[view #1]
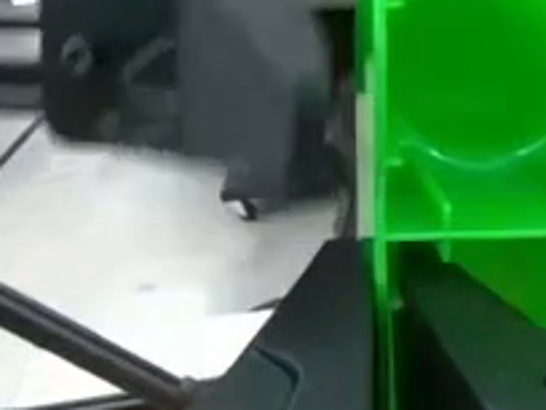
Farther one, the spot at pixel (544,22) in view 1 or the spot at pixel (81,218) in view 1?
the spot at pixel (81,218) in view 1

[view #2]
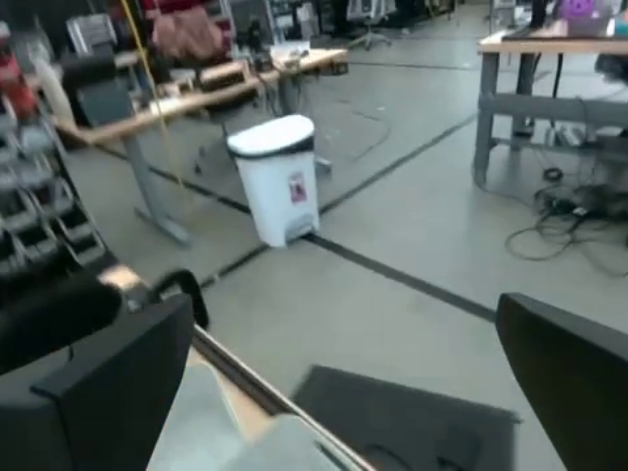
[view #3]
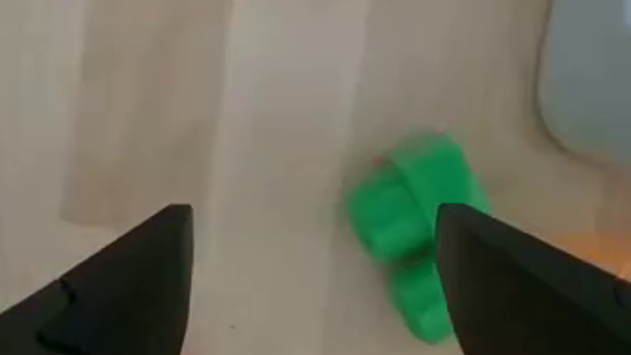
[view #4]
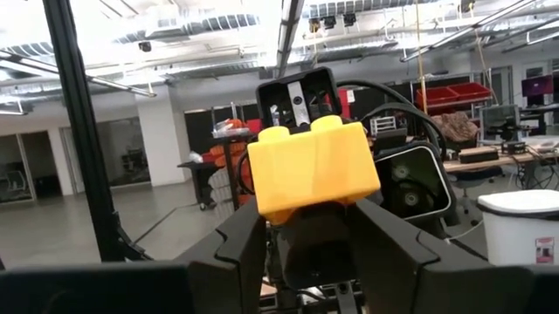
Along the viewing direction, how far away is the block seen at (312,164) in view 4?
8.5 cm

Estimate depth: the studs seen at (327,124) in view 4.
8.9 cm

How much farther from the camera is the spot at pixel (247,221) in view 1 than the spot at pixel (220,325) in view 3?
257.6 cm

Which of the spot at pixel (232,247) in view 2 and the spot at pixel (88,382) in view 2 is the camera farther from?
the spot at pixel (232,247) in view 2

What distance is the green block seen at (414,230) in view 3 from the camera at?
19.1 cm

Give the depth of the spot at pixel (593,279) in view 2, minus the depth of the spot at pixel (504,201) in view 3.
163.6 cm

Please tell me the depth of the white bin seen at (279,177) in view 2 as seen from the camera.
211.6 cm

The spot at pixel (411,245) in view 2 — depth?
222.2 cm

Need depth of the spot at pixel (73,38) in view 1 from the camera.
14.1 cm

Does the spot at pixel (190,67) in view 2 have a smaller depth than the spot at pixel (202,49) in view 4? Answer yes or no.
yes

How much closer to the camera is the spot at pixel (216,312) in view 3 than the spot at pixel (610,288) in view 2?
159.2 cm

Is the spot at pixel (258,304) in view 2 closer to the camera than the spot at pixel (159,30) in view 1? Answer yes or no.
no

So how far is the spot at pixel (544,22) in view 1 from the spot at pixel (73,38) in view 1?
8.0 cm

